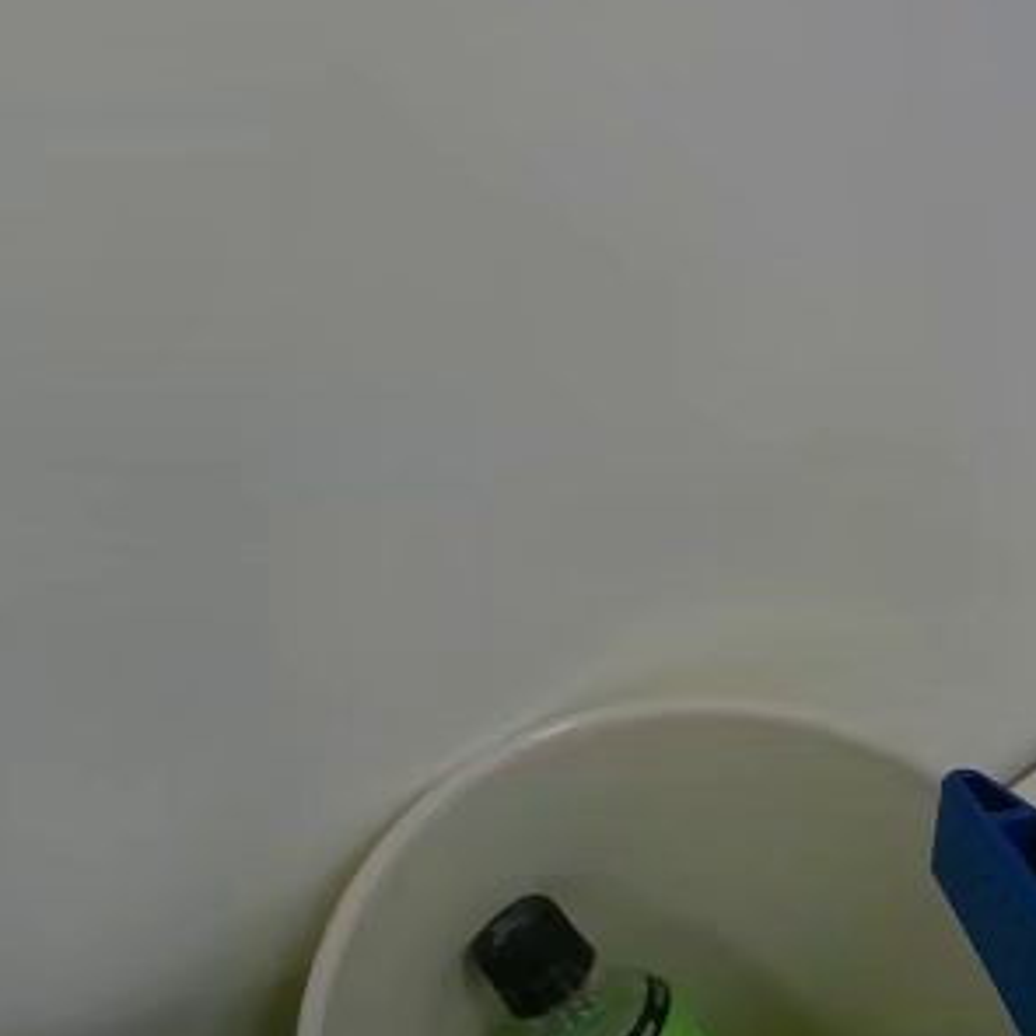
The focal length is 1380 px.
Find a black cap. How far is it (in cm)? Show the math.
Position in the image: (533, 953)
Edge pixels: (500, 916), (566, 998)
Apparent span = √((566 − 500)² + (998 − 916)²) = 105 px
Real span ≈ 3.1 cm
Distance = focal length × real span ÷ apparent span = 1380 × 3.1 ÷ 105 = 40.7 cm
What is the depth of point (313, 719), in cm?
35.4
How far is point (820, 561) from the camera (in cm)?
44.7
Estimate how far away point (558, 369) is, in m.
0.342
